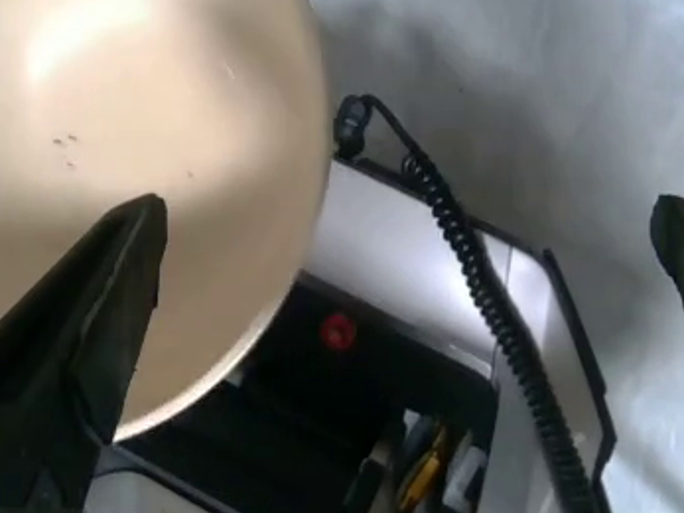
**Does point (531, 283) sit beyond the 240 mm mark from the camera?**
yes

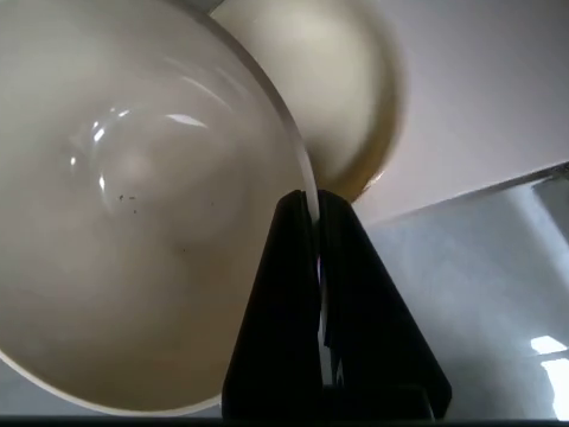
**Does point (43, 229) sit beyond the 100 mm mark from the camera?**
yes

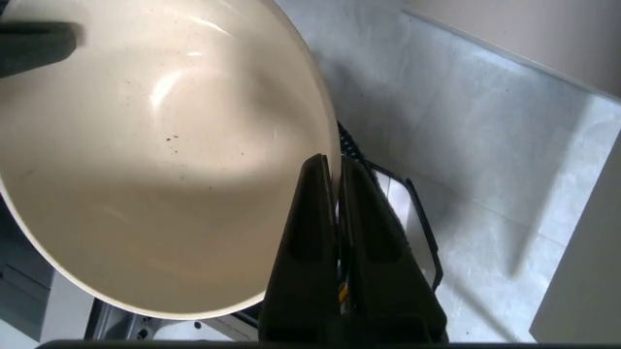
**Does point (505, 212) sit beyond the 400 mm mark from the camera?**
yes

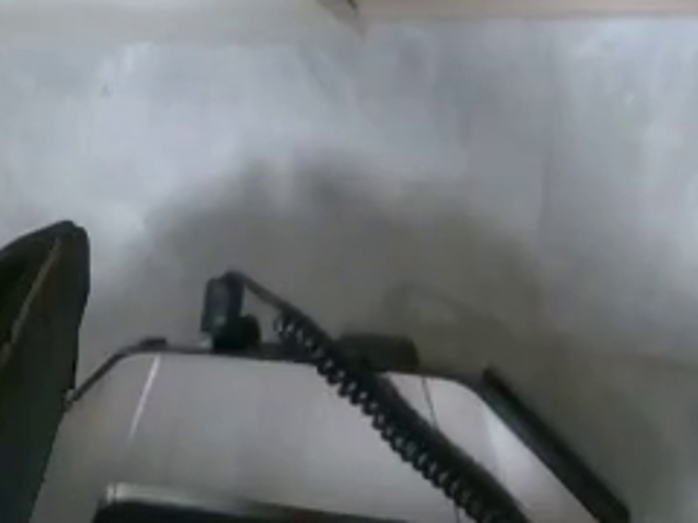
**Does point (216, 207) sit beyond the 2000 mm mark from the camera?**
no

